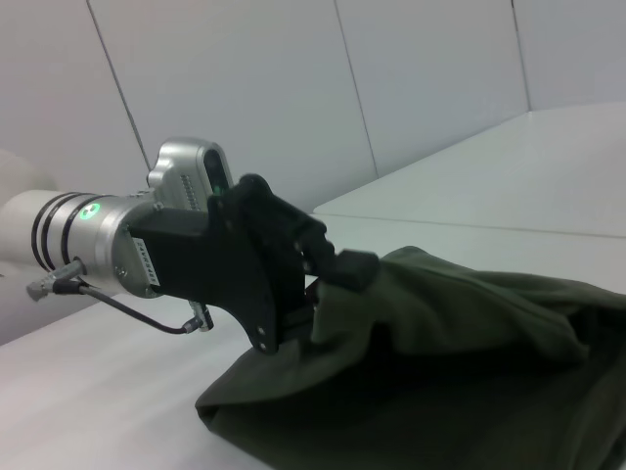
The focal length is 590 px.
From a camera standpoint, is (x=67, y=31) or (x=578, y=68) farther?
(x=578, y=68)

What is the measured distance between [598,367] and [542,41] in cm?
100.2

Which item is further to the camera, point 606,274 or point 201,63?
point 201,63

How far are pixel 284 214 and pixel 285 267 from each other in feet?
0.10

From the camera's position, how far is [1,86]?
78.9cm

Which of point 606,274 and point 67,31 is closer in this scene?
point 606,274

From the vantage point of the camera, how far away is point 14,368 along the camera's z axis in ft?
2.19

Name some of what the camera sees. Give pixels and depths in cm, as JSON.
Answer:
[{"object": "shirt", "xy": [440, 372], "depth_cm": 40.6}]

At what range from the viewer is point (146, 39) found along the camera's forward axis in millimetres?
877

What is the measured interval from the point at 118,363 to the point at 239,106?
1.662 feet

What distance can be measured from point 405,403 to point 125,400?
256 millimetres

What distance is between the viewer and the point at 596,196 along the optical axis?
666 millimetres

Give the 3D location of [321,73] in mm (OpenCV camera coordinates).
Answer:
(4, -282, 1035)

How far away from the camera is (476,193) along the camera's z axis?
2.680 ft

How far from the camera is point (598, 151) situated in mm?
851

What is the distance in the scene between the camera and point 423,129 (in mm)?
1168

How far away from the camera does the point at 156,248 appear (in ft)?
1.20

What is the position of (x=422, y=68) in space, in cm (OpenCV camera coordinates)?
(19.8, -32.3, 114.4)
